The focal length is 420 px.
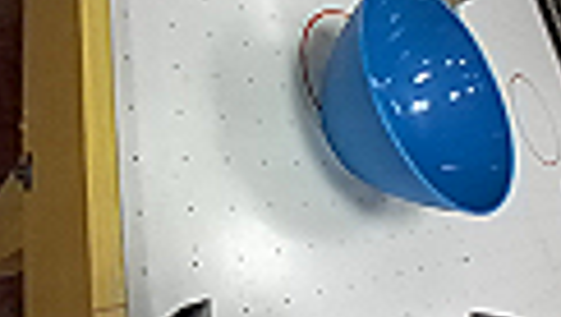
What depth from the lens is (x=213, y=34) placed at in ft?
0.80

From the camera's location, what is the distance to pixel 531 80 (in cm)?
57.6

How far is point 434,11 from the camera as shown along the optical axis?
11.69 inches

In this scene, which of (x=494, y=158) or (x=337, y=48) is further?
(x=494, y=158)

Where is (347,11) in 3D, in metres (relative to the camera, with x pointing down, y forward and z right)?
(-0.122, 0.343, 0.055)

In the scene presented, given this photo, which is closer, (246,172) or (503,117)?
(246,172)

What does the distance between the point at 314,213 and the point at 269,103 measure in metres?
0.07

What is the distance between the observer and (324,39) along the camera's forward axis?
31.2 cm

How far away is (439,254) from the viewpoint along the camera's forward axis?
0.33 m

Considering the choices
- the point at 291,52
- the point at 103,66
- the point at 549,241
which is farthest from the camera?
the point at 549,241

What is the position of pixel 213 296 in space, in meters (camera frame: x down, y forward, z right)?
(0.066, 0.202, -0.032)

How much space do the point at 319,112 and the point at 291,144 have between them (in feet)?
0.13

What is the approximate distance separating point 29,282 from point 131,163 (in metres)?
0.12

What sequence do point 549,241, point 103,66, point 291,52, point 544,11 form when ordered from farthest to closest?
point 544,11, point 549,241, point 291,52, point 103,66

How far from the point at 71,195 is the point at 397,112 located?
243 millimetres

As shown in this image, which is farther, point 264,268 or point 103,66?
point 264,268

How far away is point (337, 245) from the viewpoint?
0.858 feet

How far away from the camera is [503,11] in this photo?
1.944ft

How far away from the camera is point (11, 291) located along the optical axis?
2.560ft

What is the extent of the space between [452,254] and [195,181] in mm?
229

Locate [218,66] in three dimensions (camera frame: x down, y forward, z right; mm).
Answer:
(-54, 240, -36)

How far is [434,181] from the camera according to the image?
30.3 cm

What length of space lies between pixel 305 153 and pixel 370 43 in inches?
4.08
